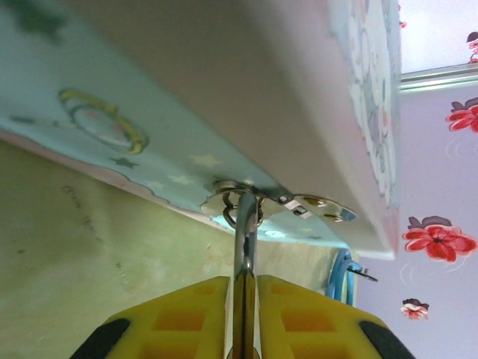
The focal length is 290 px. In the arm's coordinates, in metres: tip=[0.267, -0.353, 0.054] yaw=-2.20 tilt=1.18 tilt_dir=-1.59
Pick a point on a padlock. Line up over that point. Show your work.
Padlock: pixel (244, 239)
Where the gripper would land: (156, 258)
Offset right in the picture ≈ -0.012 m (measured in the arm's xy plane; from this camera angle, the point appears right of the landing spot)
Offset up in the picture ≈ 0.013 m
Picture right, in the arm's axes = (cos(yaw), sin(yaw)) = (cos(-2.20), sin(-2.20)) = (-0.589, -0.808)
Picture up, in the arm's axes = (-sin(yaw), cos(yaw)) = (0.808, -0.589)
Move = offset right · picture right + offset up · picture up = -0.012 · (-0.589, -0.808) + 0.013 · (0.808, -0.589) = (0.018, 0.002) m
New position = tip + move = (0.267, -0.353) + (0.018, 0.002) = (0.285, -0.351) m
Distance to move = √(0.018² + 0.002²) = 0.018 m
Lined up before moving (within 0.02 m)? 0.018 < 0.02, so yes
